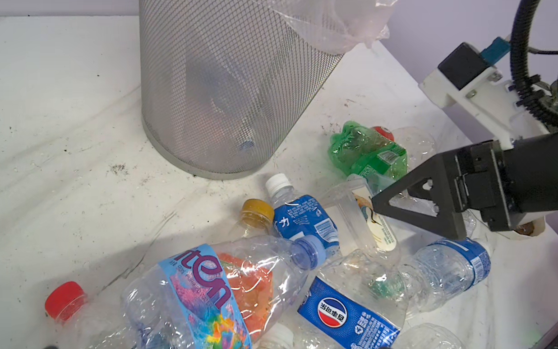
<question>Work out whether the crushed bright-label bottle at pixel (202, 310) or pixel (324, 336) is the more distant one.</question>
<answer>Pixel (324, 336), by depth.</answer>
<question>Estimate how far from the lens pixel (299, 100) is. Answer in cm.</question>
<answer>34.5 cm from the camera.</answer>
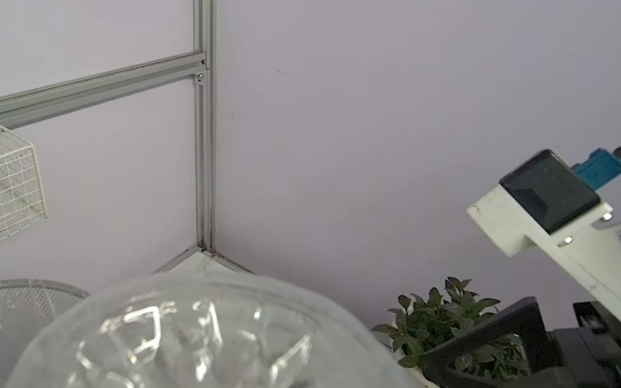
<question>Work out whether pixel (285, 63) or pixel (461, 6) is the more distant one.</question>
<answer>Pixel (285, 63), by depth.</answer>
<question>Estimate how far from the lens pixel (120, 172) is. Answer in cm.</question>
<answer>69.9 cm from the camera.</answer>
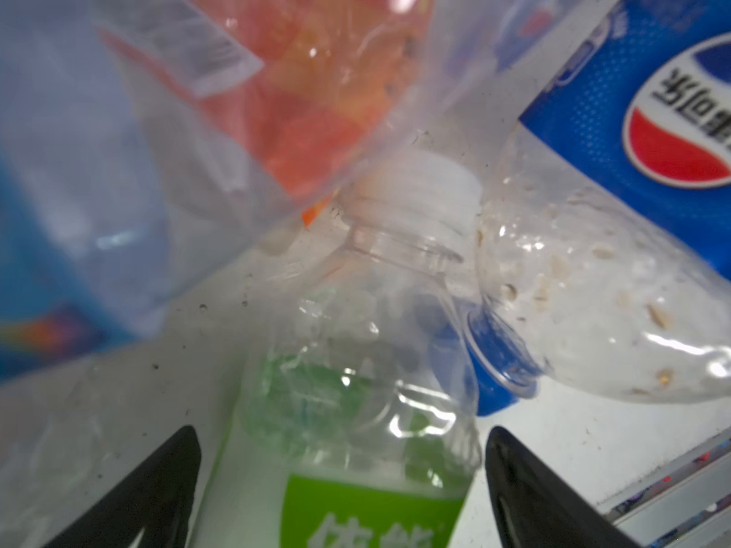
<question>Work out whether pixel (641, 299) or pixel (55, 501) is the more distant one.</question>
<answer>Pixel (55, 501), by depth.</answer>
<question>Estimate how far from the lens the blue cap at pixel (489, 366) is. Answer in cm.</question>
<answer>9.4 cm from the camera.</answer>
